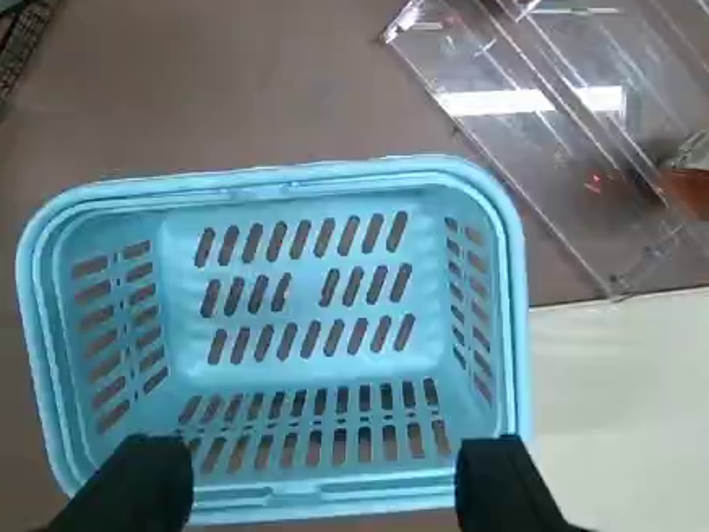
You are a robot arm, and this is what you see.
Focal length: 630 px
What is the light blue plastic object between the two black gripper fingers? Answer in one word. Basket
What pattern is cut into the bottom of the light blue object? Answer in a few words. Rows of slanted oblong slots
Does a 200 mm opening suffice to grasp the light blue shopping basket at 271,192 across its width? No.
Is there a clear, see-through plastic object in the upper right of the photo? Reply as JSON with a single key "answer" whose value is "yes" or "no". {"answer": "yes"}
